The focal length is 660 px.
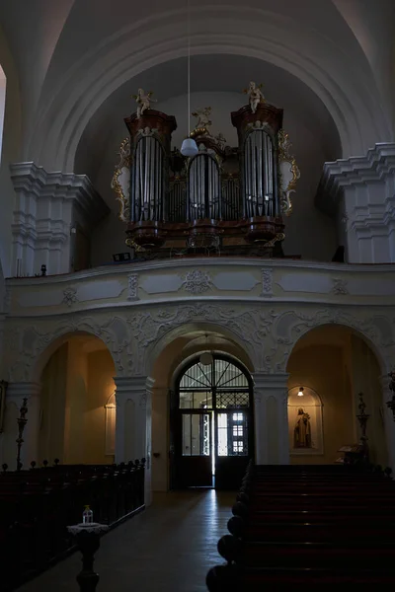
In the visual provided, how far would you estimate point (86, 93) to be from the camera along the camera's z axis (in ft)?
59.8

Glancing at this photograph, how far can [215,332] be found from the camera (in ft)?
49.1

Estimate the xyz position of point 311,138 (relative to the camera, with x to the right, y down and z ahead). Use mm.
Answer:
(3421, -4725, 19750)

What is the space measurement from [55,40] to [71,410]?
31.2ft

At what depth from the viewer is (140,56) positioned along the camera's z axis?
728 inches

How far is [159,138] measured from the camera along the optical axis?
17188 mm

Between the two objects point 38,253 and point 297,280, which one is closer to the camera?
point 297,280

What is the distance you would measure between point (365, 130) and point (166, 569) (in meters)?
13.3

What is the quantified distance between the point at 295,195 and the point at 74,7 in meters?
7.93

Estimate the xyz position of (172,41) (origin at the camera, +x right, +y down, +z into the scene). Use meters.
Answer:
(-0.70, -7.10, 18.38)

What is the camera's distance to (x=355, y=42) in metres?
16.8

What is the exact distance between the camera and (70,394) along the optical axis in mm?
17078

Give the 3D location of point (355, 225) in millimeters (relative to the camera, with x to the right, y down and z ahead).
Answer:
(3991, -1778, 16578)

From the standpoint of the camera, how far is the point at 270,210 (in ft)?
53.3

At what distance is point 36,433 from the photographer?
14992 millimetres

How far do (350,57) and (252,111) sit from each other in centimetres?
298

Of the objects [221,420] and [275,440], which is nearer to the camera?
[275,440]

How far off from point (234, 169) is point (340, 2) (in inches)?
197

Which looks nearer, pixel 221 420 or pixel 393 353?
pixel 393 353

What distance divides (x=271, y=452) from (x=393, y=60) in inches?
408

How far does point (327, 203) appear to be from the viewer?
1873 centimetres
